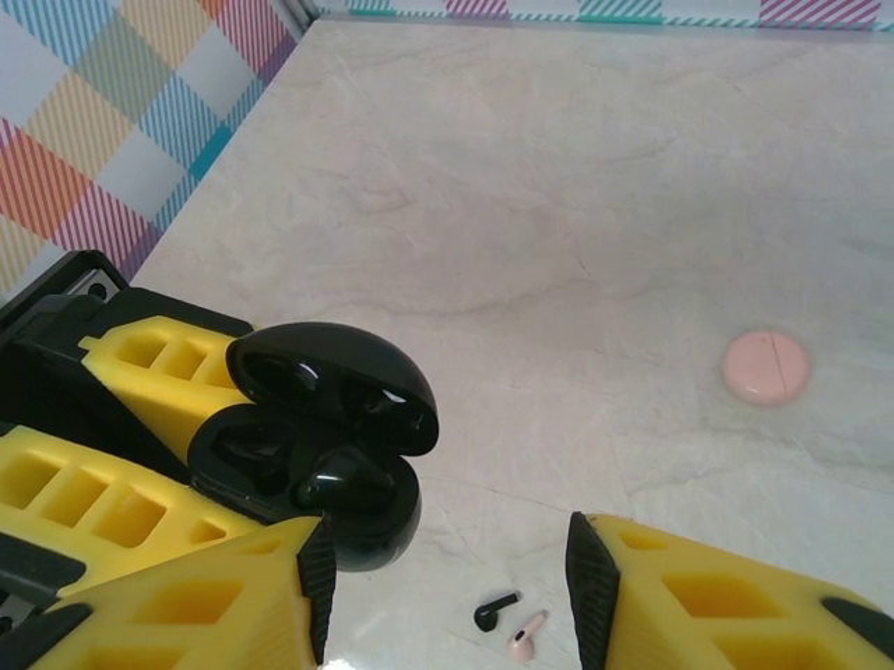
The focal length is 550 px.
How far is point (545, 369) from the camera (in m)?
0.42
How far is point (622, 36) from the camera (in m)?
0.54
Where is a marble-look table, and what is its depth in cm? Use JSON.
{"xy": [587, 210], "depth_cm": 47.0}
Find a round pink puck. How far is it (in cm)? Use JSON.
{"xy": [766, 367], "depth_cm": 35.8}
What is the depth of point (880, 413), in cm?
33.3
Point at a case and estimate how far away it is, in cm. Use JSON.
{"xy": [314, 461], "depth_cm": 10.8}
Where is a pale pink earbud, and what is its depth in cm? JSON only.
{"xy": [524, 639], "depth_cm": 35.1}
